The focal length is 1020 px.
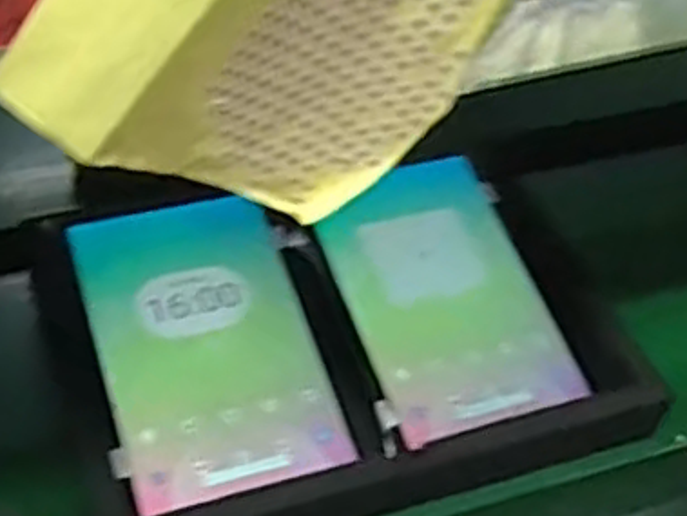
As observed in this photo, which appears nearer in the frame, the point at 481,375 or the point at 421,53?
the point at 421,53

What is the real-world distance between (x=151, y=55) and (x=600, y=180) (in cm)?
73.0

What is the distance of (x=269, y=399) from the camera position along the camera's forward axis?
0.70 meters

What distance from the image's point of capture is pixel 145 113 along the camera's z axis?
12.21 inches

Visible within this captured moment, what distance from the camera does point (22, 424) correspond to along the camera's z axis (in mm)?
773

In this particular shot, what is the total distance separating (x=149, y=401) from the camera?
683 mm

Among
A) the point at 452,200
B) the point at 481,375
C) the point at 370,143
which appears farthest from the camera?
the point at 452,200

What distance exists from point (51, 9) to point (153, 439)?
429mm

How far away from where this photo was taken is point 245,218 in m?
0.79

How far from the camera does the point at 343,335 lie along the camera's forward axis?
0.75 metres

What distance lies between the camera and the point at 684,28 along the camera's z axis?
0.94 m

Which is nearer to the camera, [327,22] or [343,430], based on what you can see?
[327,22]

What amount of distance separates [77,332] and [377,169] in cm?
41.9

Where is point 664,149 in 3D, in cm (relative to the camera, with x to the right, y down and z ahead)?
(33.3, -11.3, 107.4)

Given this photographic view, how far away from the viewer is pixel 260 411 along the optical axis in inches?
27.52

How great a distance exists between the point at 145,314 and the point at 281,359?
10.3 centimetres

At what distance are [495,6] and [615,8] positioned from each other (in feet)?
1.85

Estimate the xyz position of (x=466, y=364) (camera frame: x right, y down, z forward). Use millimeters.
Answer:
(90, 79, 750)

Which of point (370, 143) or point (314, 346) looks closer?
point (370, 143)

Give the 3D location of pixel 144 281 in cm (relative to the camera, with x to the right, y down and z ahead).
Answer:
(-14.7, 1.7, 74.6)

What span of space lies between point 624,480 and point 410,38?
0.48 meters

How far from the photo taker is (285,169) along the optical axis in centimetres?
37.6

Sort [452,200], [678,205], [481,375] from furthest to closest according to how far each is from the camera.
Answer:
[678,205] → [452,200] → [481,375]
